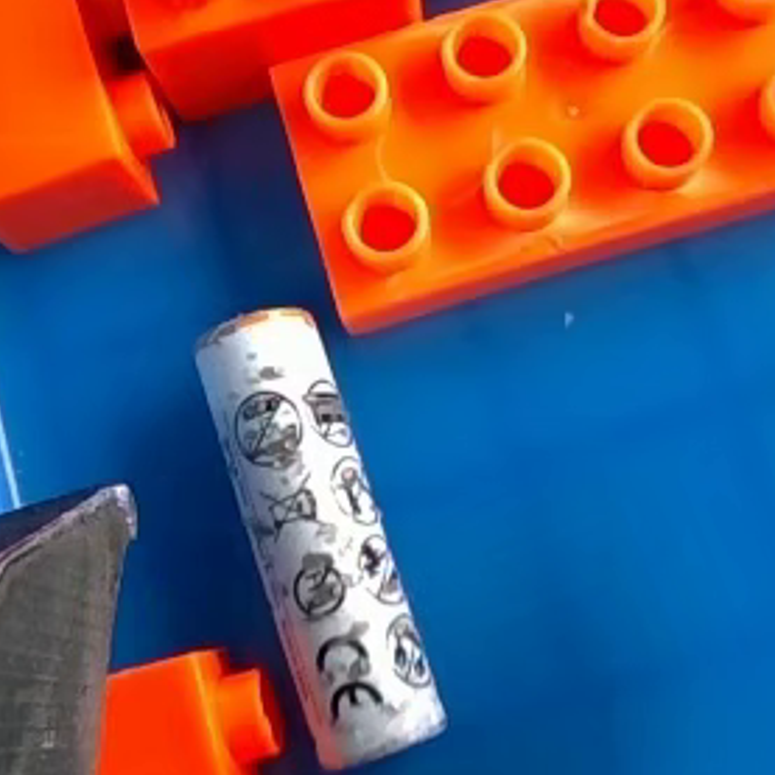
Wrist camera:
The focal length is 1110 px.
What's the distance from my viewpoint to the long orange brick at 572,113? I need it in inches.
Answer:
4.7 inches.
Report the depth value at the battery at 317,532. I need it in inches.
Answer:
It's 4.3 inches away.
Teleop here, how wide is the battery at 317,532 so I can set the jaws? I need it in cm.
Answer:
1.3 centimetres or so.
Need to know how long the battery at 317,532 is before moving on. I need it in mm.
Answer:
around 46 millimetres
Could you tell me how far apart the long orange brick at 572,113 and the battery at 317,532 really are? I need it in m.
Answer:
About 0.053 metres.
